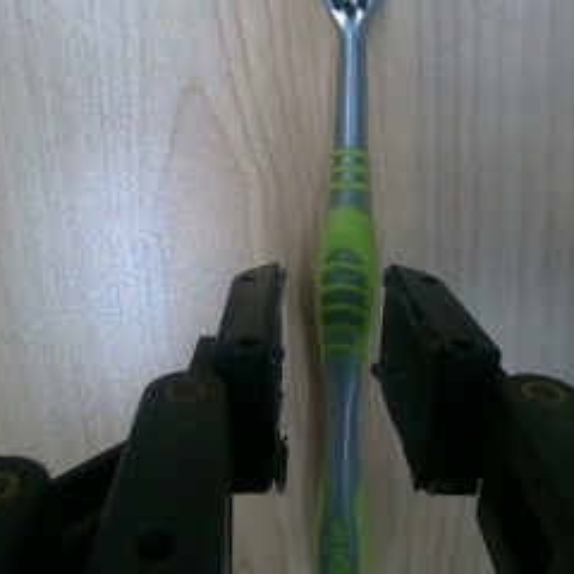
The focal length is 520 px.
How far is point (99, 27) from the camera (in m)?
0.112
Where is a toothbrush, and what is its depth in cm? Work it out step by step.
Pixel: (343, 254)
Edges: (316, 286), (371, 287)
Apparent size = √((371 - 316)² + (287 - 286)²) = 55 px
Real size ≈ 1.0 cm
Distance = focal length · real size / apparent size = 520 · 1.0 / 55 = 9.5 cm
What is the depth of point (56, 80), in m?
0.115
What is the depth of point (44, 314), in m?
0.129
